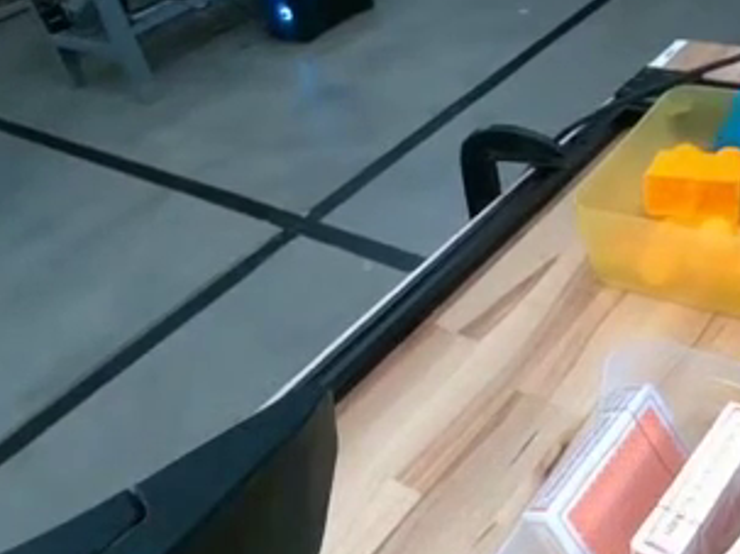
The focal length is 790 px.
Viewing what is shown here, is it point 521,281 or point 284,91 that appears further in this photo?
point 284,91

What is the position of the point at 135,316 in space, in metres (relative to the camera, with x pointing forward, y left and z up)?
(2.274, 0.630, -0.108)

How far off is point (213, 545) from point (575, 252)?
53.7 cm

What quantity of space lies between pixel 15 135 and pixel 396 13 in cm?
176.9

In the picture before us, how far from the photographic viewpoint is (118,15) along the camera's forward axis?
3439 mm

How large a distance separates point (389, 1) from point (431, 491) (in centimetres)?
384.7

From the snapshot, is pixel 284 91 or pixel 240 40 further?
pixel 240 40

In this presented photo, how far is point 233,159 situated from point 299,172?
331 mm

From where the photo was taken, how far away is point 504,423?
465 mm

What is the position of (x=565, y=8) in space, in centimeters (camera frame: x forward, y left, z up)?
(338.1, -85.6, 117.4)

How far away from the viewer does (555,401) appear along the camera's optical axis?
46.8 cm

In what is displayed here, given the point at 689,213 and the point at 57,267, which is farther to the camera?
the point at 57,267

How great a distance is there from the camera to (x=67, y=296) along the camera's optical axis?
243.4 centimetres

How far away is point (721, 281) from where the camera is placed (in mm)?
466

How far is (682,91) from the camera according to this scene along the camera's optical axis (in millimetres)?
602

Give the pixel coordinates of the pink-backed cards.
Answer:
(638, 521)

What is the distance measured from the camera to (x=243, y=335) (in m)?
2.07

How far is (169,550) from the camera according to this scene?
65 mm
